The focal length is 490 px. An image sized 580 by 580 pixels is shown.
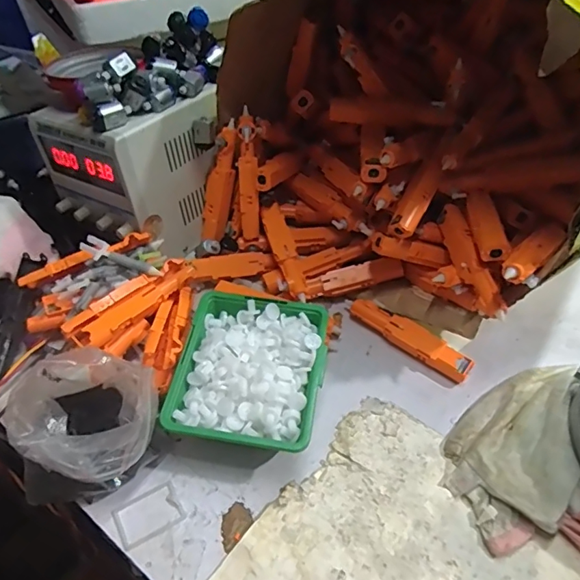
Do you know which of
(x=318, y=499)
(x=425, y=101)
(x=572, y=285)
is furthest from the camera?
(x=572, y=285)

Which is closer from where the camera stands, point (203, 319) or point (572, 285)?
point (203, 319)

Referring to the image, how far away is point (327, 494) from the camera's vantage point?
1.195ft

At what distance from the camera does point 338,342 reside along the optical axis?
18.07 inches

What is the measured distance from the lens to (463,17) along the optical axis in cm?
47.4

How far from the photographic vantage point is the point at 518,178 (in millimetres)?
425

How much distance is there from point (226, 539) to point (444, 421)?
19.6 cm

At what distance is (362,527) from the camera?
349mm

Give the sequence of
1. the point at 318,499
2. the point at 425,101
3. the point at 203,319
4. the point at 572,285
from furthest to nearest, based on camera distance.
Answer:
the point at 572,285 > the point at 425,101 > the point at 203,319 > the point at 318,499

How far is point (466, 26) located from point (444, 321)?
0.284 m

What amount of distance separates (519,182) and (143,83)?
332mm

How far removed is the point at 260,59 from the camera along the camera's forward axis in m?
0.463

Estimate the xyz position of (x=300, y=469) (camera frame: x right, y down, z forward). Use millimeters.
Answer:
(8, 138, 377)

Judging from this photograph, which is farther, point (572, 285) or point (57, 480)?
point (572, 285)

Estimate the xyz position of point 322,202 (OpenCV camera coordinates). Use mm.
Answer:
(34, -91, 508)

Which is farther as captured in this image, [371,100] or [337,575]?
[371,100]

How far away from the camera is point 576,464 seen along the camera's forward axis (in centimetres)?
35.3

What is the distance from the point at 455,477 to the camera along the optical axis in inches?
14.58

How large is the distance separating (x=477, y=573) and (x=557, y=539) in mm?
66

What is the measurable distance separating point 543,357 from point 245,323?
277 millimetres

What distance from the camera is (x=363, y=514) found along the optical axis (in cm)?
35.5

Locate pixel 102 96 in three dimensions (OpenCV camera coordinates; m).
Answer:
(-0.152, -0.158, 0.399)

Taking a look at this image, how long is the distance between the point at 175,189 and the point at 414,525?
0.353 meters
